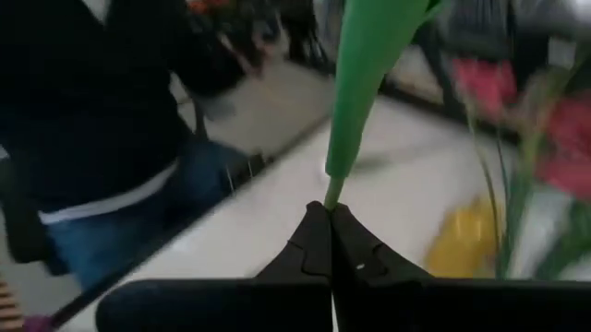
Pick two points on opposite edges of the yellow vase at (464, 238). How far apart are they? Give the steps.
Real size ≈ 7.3 cm
Edges: (435, 238), (495, 238)
Size in the image = 495 - 435 = 60 px
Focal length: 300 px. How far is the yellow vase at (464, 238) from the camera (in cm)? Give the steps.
Distance = focal length × real size / size in the image = 300 × 7.3 / 60 = 36.5 cm
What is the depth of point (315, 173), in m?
0.525
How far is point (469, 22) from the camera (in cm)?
92.6
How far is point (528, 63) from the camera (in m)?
0.807
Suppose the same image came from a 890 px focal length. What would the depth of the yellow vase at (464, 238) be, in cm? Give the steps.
Distance = focal length × real size / size in the image = 890 × 7.3 / 60 = 108.3 cm
